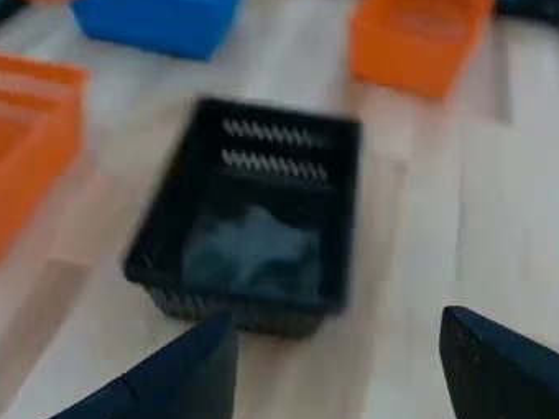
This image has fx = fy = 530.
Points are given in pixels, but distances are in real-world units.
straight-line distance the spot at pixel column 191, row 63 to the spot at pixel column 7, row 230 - 9.6 inches
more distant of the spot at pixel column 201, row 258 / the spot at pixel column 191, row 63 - The spot at pixel column 191, row 63
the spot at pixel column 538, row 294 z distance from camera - 13.4 inches
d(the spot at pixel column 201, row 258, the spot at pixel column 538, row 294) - 8.6 inches
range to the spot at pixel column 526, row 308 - 13.1 inches
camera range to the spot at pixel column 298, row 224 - 14.1 inches
